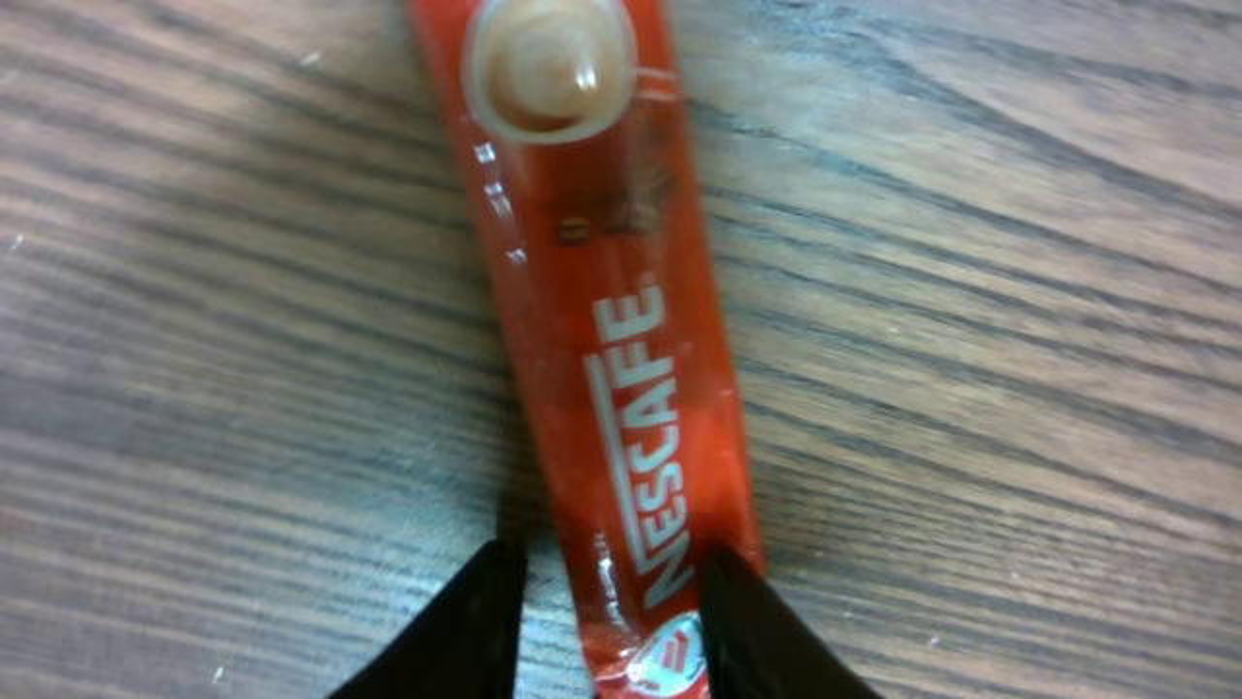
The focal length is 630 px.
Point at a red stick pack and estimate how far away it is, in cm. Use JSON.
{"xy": [554, 70], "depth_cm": 7.0}
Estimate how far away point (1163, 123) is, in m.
0.08
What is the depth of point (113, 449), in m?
0.09
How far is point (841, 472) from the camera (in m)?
0.09
